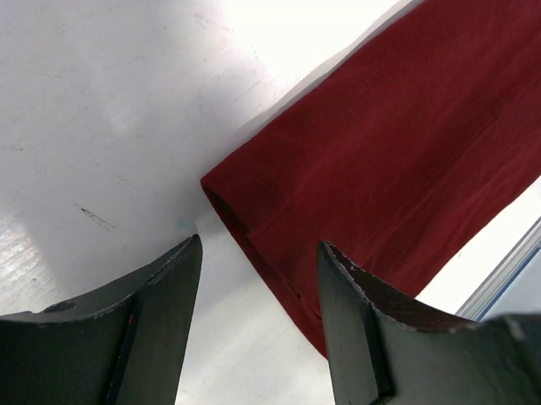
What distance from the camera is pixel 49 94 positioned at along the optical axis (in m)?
0.100

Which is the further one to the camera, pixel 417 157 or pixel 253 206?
pixel 417 157

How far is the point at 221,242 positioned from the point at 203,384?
0.096 meters

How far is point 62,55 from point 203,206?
2.85 inches

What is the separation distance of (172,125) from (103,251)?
5.5cm

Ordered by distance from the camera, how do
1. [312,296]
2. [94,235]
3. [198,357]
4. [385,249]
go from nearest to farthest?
1. [94,235]
2. [198,357]
3. [312,296]
4. [385,249]

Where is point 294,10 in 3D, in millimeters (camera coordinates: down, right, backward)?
(-74, 9, -132)

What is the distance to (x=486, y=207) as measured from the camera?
300 millimetres

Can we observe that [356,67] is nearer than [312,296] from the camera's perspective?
Yes

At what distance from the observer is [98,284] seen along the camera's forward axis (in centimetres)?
13.4

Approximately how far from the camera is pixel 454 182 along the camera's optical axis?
25.1 cm

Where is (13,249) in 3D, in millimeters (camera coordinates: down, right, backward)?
(15, -84, -112)

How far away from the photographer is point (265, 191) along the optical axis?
158 millimetres

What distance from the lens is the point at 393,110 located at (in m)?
0.181

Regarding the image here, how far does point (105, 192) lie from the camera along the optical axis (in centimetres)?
12.1

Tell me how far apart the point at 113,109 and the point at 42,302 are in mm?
76

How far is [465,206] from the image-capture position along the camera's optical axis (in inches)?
10.94

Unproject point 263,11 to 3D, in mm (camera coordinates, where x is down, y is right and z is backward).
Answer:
(-70, -3, -126)

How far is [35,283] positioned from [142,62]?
85 millimetres

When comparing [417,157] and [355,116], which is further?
[417,157]

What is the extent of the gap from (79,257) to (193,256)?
4.1 cm

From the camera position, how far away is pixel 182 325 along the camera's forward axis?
0.395 ft

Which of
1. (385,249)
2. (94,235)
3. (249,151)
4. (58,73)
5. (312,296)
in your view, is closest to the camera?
(58,73)
